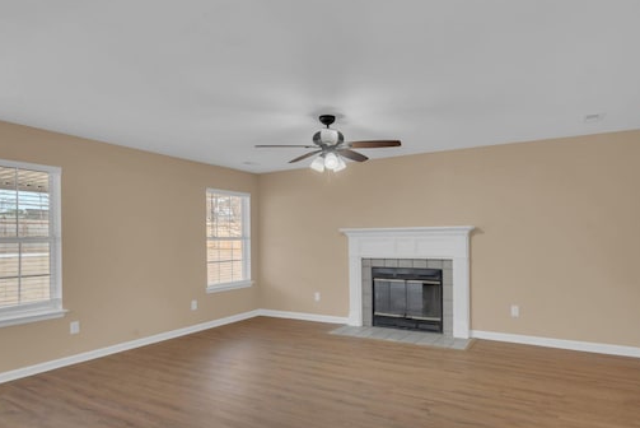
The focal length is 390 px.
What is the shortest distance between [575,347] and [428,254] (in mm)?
2013

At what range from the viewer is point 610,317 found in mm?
3977

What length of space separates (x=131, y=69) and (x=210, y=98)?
2.11 feet

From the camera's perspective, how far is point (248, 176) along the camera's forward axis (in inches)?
262

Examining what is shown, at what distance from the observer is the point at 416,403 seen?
298 cm

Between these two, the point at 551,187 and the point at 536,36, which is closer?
the point at 536,36

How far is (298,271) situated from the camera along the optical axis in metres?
6.31

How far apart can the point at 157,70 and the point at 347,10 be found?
1476 mm

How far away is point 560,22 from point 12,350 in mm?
5196

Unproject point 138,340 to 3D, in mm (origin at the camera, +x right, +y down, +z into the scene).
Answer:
(-2243, 1583, 4944)

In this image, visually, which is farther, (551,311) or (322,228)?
(322,228)

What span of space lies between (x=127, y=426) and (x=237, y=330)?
282 centimetres

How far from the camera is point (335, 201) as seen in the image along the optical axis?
236 inches

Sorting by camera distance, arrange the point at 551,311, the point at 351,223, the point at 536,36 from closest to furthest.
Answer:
the point at 536,36, the point at 551,311, the point at 351,223

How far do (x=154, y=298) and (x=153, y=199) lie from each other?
1291 millimetres

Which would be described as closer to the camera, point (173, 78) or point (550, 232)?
point (173, 78)

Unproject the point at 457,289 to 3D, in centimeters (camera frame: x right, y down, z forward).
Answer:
(179, 99, 485)

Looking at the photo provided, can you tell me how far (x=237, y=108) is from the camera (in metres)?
3.54

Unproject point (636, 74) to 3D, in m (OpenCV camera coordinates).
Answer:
(2.25, -0.99, 2.62)

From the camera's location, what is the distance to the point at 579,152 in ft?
13.9

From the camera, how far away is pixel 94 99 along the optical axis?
3.39m

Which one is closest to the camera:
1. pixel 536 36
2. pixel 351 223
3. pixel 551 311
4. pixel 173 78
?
pixel 536 36

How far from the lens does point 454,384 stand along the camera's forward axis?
10.9 feet
